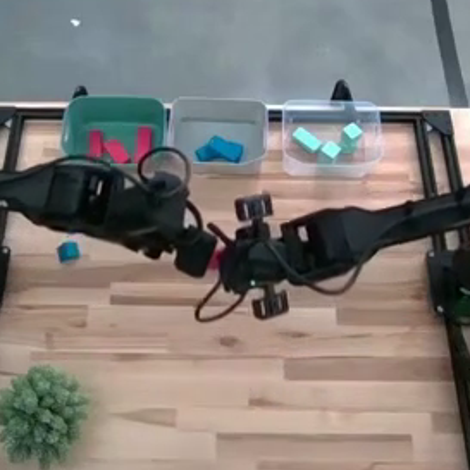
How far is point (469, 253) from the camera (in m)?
0.891
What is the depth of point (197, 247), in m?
0.712
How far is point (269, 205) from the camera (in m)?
0.801
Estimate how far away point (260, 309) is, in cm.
79.6
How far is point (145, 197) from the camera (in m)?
0.618
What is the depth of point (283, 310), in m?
0.809
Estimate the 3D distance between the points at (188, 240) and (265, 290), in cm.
16.3
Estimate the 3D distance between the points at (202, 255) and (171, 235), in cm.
6.5
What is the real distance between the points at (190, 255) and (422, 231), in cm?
28.5
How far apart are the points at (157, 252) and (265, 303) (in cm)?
17.9
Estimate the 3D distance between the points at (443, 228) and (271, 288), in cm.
26.8
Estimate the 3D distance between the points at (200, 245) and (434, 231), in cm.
28.3
